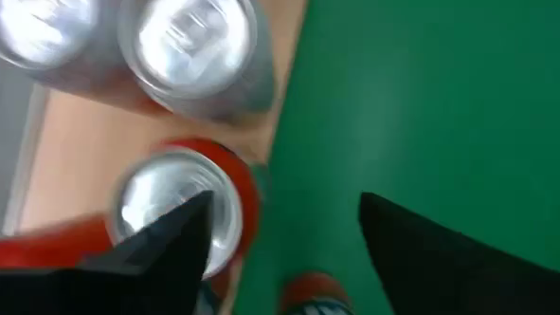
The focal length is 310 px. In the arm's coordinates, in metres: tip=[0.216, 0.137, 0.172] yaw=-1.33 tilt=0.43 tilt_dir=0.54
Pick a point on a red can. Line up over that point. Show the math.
Red can: at (192, 166)
Spot straight below the gripper: (297, 183)
Gap right in the image ≈ -0.038 m
Gap up in the image ≈ 0.014 m
Image right, in the arm's axes = (cos(yaw), sin(yaw)) = (cos(-1.33), sin(-1.33)) = (0.238, -0.971)
Image up, in the arm's axes = (-sin(yaw), cos(yaw)) = (0.971, 0.238)
Move = gap right · image right + gap up · image up = -0.038 · (0.238, -0.971) + 0.014 · (0.971, 0.238) = (0.005, 0.040) m
Goal = tip + move = (0.216, 0.137) + (0.005, 0.040) = (0.221, 0.177) m
Distance to move = √(0.005² + 0.040²) = 0.040 m
Lined up before moving (within 0.02 m)? 0.040 ≥ 0.02, so no
